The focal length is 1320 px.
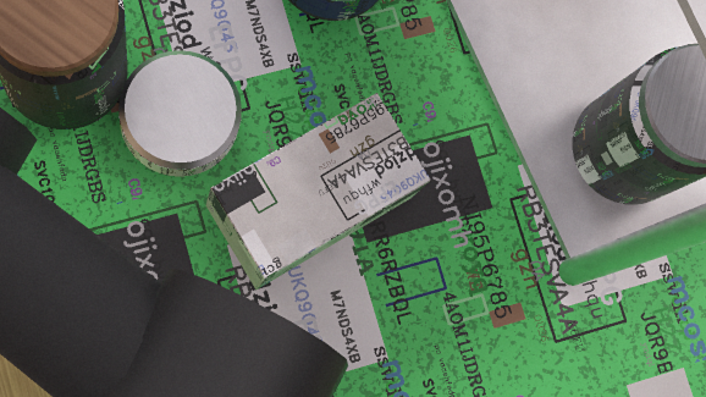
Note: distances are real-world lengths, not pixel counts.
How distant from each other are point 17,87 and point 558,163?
1.286ft

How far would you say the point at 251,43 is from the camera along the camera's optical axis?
963 millimetres

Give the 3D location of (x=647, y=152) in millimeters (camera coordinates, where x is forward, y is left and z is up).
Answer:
(853, -189, 30)

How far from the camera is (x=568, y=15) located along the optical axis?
99.4cm

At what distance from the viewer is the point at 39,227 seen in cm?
60.3

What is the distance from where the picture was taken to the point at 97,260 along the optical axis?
23.51 inches

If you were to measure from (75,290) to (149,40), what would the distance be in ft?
1.31

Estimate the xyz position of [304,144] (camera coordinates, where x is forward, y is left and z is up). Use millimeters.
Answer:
(881, 32, 36)

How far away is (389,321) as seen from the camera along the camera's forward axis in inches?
37.15

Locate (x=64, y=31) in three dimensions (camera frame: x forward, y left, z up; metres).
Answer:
(0.791, 0.174, 0.101)

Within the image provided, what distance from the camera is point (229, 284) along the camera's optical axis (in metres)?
0.93

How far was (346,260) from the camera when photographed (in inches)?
37.26

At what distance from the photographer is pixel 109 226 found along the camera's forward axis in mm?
925

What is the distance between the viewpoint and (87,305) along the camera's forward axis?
580mm
